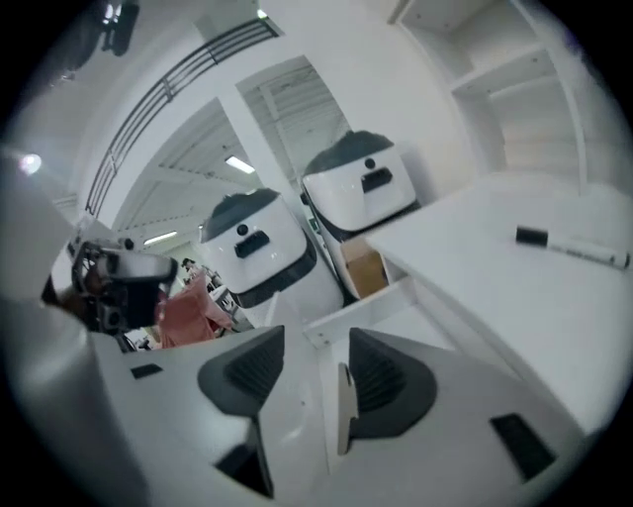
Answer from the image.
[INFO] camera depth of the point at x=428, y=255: 6 inches
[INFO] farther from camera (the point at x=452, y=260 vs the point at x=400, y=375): the point at x=452, y=260
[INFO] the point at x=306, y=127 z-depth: 105 inches
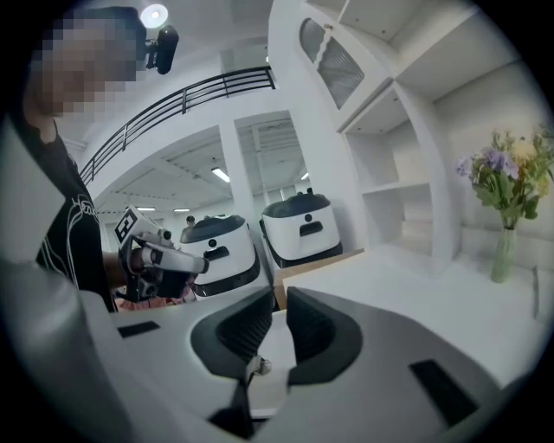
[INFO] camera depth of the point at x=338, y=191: 40 inches
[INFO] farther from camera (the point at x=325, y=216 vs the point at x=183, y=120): the point at x=183, y=120
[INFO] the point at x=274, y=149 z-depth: 108 inches
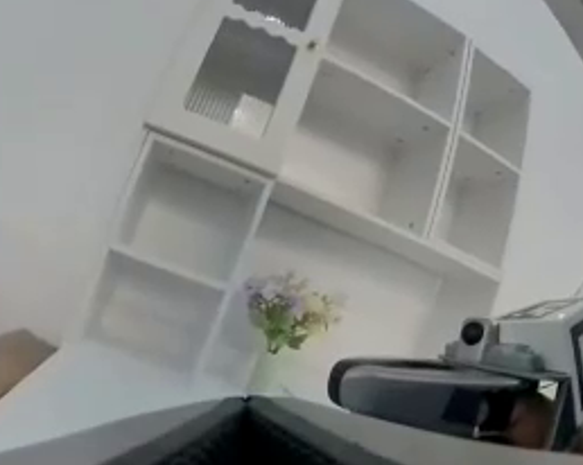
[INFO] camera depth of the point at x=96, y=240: 33 inches
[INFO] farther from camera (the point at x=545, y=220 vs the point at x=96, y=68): the point at x=545, y=220
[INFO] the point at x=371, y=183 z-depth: 42 inches
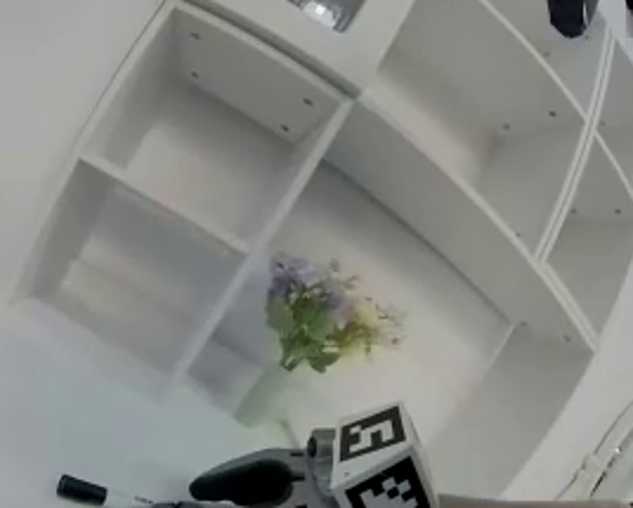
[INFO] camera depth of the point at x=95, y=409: 12 inches
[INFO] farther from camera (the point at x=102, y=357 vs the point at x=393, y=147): the point at x=393, y=147
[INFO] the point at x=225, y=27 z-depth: 18 inches
